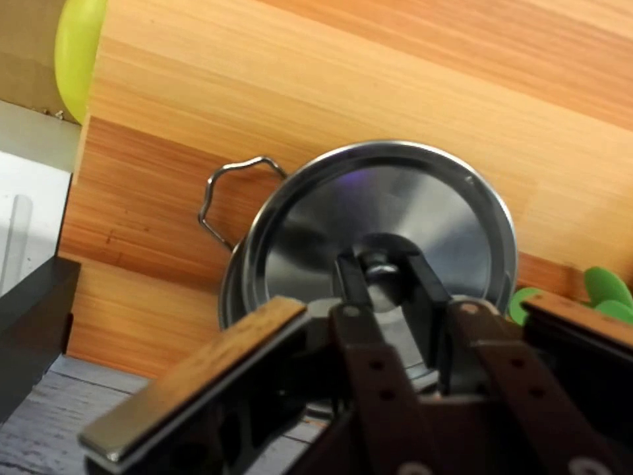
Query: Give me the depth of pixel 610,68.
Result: 0.188m
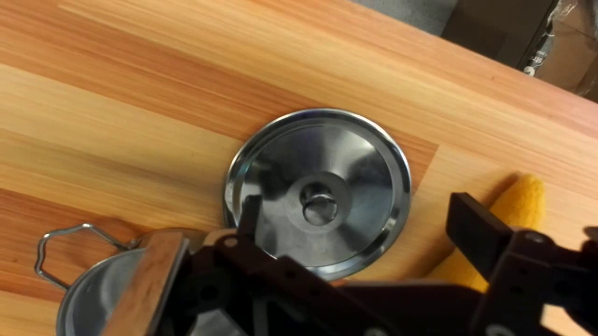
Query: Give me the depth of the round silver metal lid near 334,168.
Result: 0.175m
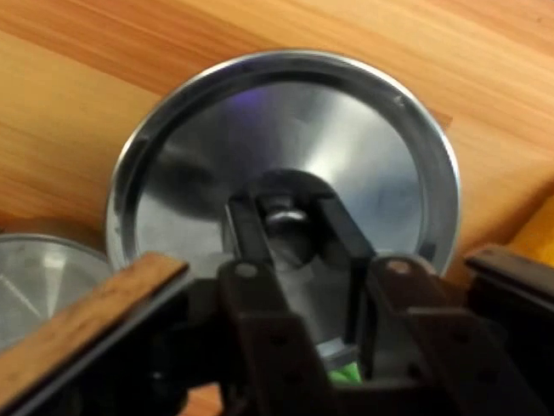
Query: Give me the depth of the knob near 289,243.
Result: 0.169m
